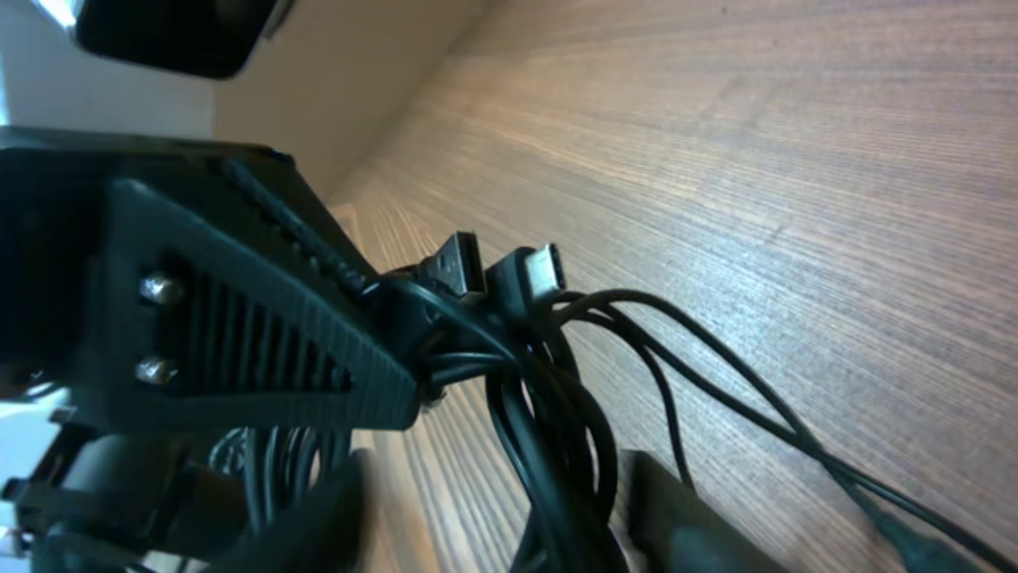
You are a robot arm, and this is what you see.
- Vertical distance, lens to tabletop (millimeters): 216
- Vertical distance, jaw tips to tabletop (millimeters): 145
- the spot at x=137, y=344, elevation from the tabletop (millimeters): 199
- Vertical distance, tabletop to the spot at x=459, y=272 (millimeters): 163
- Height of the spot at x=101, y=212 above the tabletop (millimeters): 218
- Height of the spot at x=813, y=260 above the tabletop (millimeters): 0
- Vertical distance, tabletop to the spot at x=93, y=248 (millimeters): 215
